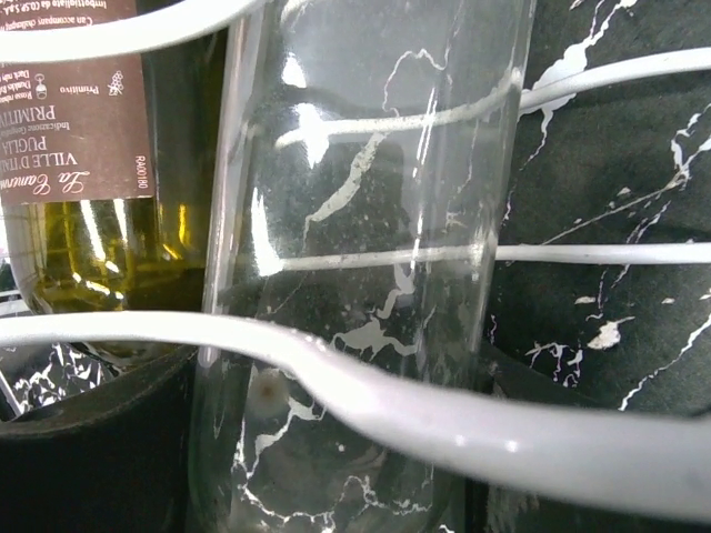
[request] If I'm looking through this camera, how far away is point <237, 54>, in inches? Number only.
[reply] 3.9
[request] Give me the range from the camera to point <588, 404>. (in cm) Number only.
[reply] 8.1
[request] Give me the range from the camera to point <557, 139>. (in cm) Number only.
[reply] 12.9
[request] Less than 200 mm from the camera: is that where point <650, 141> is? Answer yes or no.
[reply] yes
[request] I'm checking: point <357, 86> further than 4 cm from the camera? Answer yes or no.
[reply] yes
